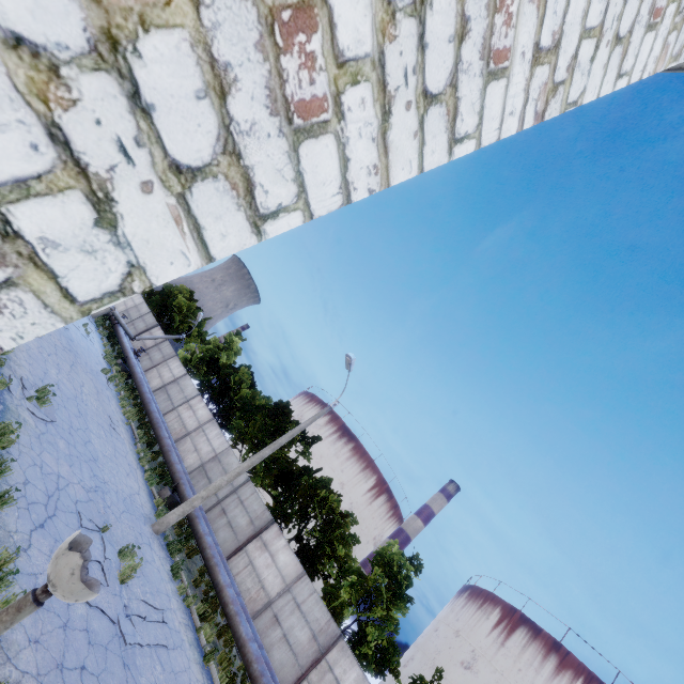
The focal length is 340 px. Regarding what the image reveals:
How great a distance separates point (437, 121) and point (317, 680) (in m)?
17.9

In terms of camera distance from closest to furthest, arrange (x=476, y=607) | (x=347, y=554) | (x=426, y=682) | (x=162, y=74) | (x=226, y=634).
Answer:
(x=162, y=74)
(x=226, y=634)
(x=426, y=682)
(x=347, y=554)
(x=476, y=607)

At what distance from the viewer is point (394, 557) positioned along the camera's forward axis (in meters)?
17.6

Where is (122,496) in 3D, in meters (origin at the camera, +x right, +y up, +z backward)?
(-7.89, -5.55, -12.28)

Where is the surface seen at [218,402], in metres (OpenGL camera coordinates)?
(-10.94, -5.35, -30.30)

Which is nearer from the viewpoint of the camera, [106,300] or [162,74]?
[162,74]

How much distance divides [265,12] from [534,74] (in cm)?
184

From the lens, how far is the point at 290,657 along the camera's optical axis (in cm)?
1362

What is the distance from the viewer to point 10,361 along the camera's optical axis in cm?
1027

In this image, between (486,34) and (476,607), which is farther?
(476,607)

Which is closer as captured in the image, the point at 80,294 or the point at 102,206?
the point at 102,206

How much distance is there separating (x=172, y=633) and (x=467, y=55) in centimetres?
1407

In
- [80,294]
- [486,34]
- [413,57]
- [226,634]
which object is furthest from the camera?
[226,634]

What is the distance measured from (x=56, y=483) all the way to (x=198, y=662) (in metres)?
6.98

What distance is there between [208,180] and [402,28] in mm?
1082

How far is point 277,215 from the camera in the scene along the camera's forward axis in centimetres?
153

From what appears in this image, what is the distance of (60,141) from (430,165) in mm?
1687

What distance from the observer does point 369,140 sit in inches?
64.5

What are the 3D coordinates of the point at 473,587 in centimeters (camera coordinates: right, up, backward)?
(2972, -5522, -7700)

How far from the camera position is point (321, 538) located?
1984 centimetres

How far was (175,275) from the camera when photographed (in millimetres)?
1388

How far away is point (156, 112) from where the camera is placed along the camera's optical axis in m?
1.11

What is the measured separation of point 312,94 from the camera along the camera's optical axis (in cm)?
138
